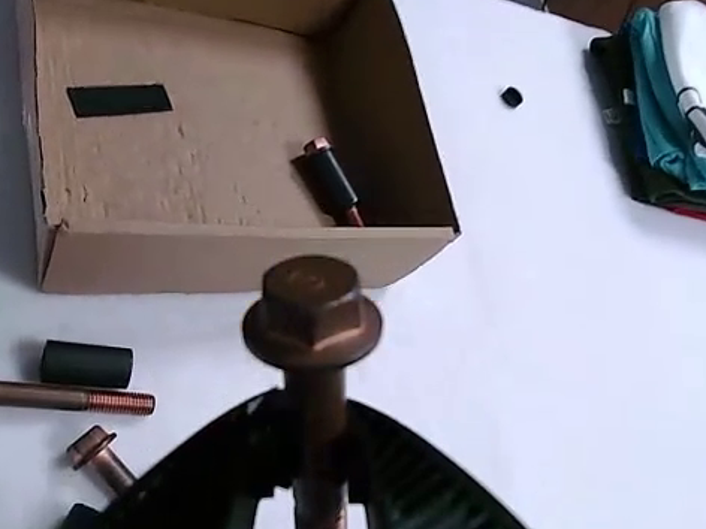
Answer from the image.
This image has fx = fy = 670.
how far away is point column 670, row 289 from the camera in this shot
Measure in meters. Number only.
0.522

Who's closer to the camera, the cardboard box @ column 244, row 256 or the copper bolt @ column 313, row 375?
copper bolt

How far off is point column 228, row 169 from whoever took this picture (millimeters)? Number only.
364

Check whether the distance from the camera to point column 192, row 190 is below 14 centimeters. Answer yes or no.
No

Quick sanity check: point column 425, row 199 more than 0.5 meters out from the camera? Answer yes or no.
No

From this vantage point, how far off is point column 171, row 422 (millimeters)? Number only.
292

